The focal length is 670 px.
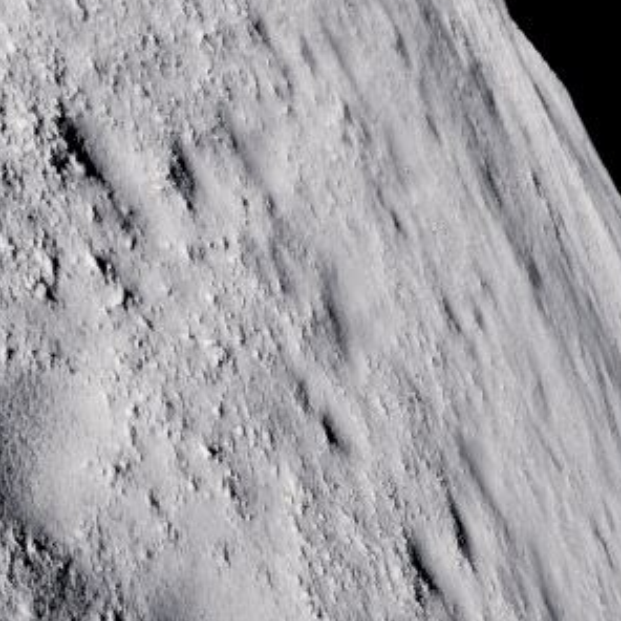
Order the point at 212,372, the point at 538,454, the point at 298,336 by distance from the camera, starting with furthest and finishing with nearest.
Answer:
the point at 538,454
the point at 298,336
the point at 212,372

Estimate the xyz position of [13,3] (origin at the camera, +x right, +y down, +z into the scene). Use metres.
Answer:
(-1.98, -2.01, 4.45)

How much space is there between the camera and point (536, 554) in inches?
312

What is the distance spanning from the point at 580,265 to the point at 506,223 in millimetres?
6950

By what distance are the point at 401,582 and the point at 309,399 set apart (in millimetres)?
1568

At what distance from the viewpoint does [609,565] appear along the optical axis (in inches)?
398

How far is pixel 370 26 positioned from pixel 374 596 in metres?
9.63

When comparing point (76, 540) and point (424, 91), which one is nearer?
point (76, 540)

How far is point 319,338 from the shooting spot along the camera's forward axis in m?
5.88

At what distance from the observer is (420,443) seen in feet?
21.7

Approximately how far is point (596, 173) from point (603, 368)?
28027 mm

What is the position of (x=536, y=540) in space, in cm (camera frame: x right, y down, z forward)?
(253, 271, 812)

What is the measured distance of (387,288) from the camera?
768 cm

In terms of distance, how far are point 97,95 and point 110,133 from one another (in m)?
0.31

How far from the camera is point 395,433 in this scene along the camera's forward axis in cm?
627

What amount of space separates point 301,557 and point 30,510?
6.65 feet

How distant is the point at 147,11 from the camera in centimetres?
599

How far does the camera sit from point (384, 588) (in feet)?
16.1

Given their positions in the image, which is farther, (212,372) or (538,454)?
(538,454)

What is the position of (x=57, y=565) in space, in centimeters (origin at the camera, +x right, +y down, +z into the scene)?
(-113, 115, 275)

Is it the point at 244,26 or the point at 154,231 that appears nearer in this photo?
the point at 154,231

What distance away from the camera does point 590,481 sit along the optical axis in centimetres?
1122

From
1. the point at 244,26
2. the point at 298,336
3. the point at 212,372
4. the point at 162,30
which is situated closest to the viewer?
the point at 212,372
